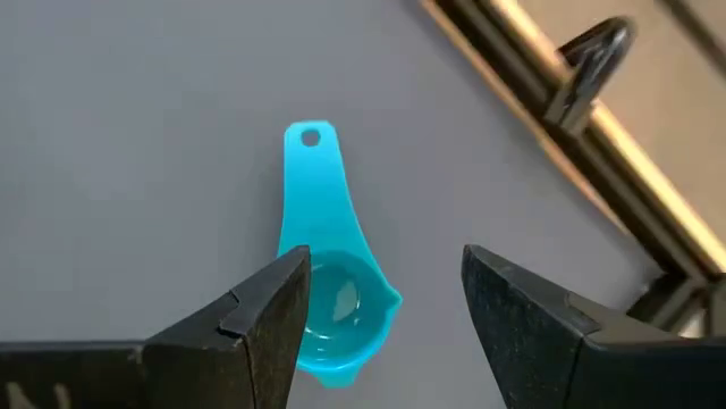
<question>How distant is pixel (180,332) from the light blue cup @ (329,283)?
a: 214 millimetres
b: 143 millimetres</question>
<answer>b: 143 millimetres</answer>
<question>Which of these two is further from the camera: pixel (549,259), the light blue cup @ (329,283)?
a: pixel (549,259)
b: the light blue cup @ (329,283)</question>
<answer>a: pixel (549,259)</answer>
<question>the camera and pixel (501,134) less than 200 millimetres apart?
a: Yes
b: No</question>
<answer>b: No</answer>
<question>is the camera less than 100 millimetres away from pixel (539,152)
a: Yes
b: No</question>
<answer>b: No</answer>
